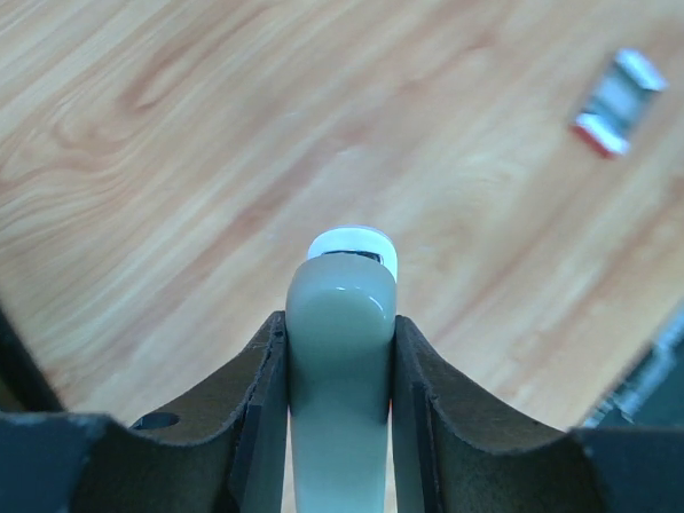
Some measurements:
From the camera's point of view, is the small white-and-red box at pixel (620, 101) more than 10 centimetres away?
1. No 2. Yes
2

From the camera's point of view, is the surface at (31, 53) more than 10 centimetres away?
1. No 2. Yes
2

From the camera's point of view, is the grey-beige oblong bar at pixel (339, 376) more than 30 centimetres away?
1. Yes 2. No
2

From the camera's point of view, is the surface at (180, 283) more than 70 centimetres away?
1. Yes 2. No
2

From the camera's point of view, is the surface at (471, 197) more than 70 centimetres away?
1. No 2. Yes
1

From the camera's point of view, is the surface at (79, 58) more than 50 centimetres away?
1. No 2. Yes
1

